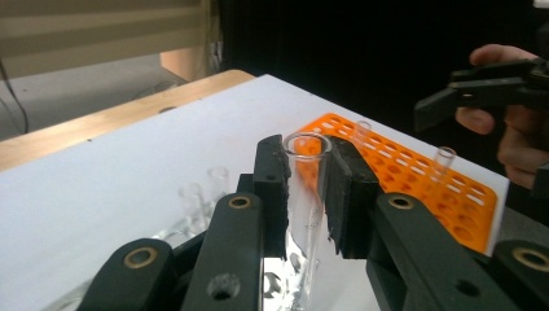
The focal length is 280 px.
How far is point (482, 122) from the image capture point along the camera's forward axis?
0.230 meters

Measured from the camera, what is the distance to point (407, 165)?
0.360 metres

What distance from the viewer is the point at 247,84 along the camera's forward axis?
602 millimetres

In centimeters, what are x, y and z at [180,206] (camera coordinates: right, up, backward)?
(-10.9, -5.9, -32.6)

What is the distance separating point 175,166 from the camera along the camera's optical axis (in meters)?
0.377

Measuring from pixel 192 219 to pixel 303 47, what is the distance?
123.0cm

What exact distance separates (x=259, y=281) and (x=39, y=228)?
1.096ft

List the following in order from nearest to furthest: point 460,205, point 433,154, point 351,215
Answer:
point 351,215 < point 460,205 < point 433,154

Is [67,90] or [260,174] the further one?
[67,90]

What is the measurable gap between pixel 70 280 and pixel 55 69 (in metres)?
1.448

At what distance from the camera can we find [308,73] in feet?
4.357

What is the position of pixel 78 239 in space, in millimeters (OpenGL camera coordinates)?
(-196, -83, -278)

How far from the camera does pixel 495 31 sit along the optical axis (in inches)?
32.17

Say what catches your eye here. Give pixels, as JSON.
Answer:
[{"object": "clear glass tube", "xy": [306, 195]}]

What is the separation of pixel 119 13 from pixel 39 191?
1394 millimetres

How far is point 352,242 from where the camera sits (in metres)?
0.084

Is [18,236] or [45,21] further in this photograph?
[45,21]

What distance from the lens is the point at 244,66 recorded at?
1.501 meters
